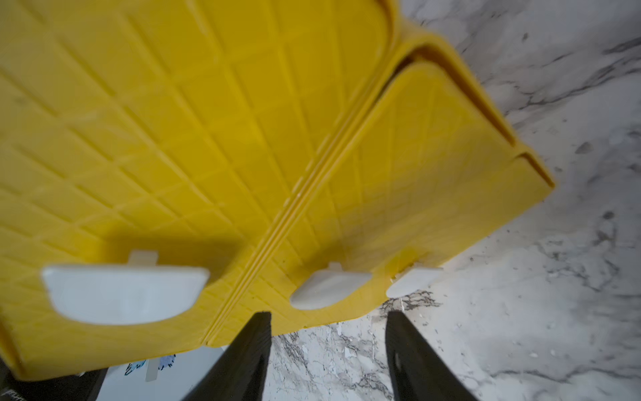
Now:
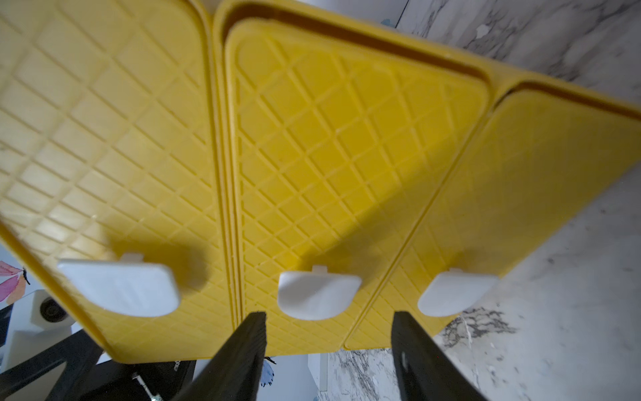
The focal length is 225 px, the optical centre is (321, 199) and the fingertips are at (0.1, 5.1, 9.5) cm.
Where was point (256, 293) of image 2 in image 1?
[262, 287]
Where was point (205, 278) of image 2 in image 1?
[220, 276]
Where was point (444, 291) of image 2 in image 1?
[409, 281]
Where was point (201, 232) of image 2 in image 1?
[249, 232]
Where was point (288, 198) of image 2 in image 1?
[351, 209]
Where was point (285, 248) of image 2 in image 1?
[318, 247]
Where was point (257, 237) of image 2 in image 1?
[299, 238]
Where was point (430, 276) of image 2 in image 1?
[399, 268]
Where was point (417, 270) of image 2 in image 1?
[392, 264]
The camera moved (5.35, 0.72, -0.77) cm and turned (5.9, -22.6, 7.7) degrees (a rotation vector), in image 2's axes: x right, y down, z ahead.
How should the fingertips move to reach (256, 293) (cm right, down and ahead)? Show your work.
Same point in image 1: (262, 287)
Lens distortion: small
Without the rotation = (262, 287) rotated by (-5.9, 22.6, -7.7) degrees = (366, 315)
Shift in x = 366 - 256 = 110 px
Pixels from centre = 366 - 321 = 45 px
Depth = (focal length × move right - pixels from centre × move ahead) / shift = (225 × 5.35 - 45 × (-0.77)) / 110 = (1203.75 - (-34.65)) / 110 = 1238.4 / 110 = 11.3 cm
Right of the camera ≈ -3.2 cm
Down from the camera ≈ 4.4 cm
Offset = (right, down, depth) - fingertips = (-3.2, 4.4, 11.3) - (0.1, 5.1, 9.5) = (-3.3, -0.7, 1.8) cm
Would the fingertips close on that exact spot? no
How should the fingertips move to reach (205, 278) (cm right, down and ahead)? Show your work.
Same point in image 1: (220, 276)
Lens distortion: small
Without the rotation = (220, 276) rotated by (-5.9, 22.6, -7.7) degrees = (325, 302)
Shift in x = 325 - 205 = 120 px
Pixels from centre = 325 - 321 = 4 px
Depth = (focal length × move right - pixels from centre × move ahead) / shift = (225 × 5.35 - 4 × (-0.77)) / 120 = (1203.75 - (-3.08)) / 120 = 1206.83 / 120 = 10.1 cm
Right of the camera ≈ -5.3 cm
Down from the camera ≈ 3.3 cm
Offset = (right, down, depth) - fingertips = (-5.3, 3.3, 10.1) - (0.1, 5.1, 9.5) = (-5.4, -1.8, 0.6) cm
Would the fingertips close on that exact spot? no
